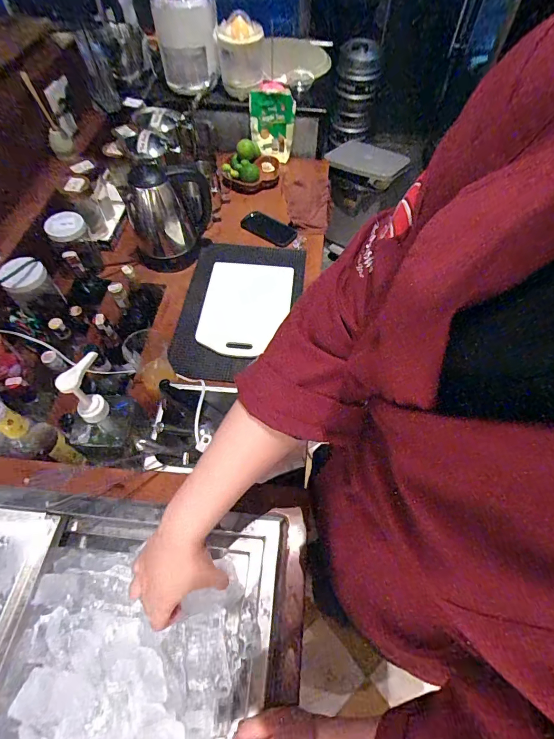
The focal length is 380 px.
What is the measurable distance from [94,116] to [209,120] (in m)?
0.338

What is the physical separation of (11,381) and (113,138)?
849 mm

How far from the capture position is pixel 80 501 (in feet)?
1.822

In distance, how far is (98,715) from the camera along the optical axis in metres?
0.433

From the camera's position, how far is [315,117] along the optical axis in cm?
132.7

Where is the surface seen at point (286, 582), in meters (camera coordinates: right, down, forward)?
(0.013, 0.290, 0.513)

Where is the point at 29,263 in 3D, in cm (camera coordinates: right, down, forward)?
(-53.5, -22.8, 81.4)

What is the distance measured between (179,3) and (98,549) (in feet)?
4.740

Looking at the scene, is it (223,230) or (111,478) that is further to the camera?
(223,230)

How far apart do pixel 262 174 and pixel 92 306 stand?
69.8 centimetres

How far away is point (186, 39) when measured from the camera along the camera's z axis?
4.459 feet

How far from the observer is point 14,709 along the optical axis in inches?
17.51

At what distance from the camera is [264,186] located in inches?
49.00

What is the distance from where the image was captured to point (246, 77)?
1.203m

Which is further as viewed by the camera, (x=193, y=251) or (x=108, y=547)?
(x=193, y=251)

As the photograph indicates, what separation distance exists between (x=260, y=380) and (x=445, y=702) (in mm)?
346

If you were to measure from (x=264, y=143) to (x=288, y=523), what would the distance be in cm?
123.9

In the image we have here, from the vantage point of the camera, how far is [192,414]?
0.673 meters

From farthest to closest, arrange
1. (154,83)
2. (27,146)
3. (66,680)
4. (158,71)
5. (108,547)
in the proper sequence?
1. (158,71)
2. (154,83)
3. (27,146)
4. (108,547)
5. (66,680)

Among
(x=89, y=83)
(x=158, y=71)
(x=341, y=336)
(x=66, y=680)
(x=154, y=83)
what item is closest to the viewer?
(x=341, y=336)

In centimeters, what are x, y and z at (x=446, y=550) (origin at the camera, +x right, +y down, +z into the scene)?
(9.8, 10.5, 21.9)

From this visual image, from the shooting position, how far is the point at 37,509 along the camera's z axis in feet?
1.808

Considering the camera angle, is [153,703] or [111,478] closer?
[153,703]
